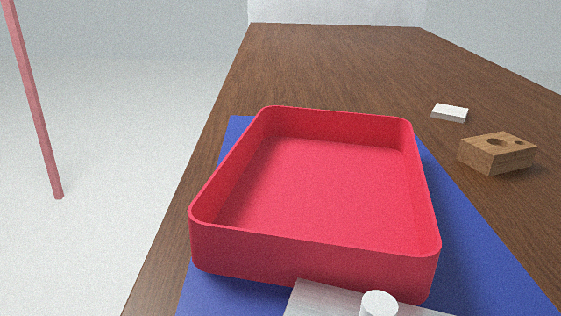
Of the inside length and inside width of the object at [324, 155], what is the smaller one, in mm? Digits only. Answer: 190
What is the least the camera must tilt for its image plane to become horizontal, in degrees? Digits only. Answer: 63
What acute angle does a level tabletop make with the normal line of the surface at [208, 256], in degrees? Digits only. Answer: 0
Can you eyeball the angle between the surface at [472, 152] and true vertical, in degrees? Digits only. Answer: 0
